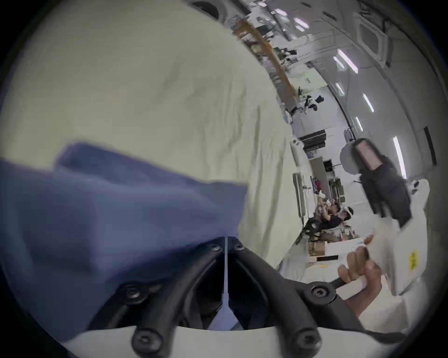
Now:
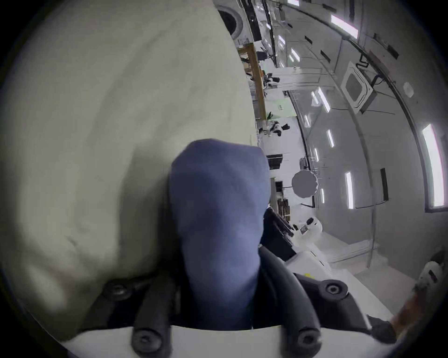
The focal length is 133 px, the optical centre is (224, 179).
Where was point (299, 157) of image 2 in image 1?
[342, 130]
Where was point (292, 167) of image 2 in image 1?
[337, 142]
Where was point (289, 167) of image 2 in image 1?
[334, 143]
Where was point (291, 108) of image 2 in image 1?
[319, 78]
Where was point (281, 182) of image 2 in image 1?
[329, 161]
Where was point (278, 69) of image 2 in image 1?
[291, 42]
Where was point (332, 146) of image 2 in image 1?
[373, 111]
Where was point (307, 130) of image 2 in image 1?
[343, 99]
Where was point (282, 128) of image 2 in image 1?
[316, 101]
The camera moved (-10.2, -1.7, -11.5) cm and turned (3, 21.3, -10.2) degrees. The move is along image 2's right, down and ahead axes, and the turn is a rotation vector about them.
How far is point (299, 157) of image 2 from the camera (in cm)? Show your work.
In image 1: (342, 130)
Lens distortion: too large to triangulate
Depth ≈ 532.4 cm
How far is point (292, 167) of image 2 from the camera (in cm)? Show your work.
In image 1: (337, 142)
Lens distortion: too large to triangulate
Depth ≈ 538.4 cm
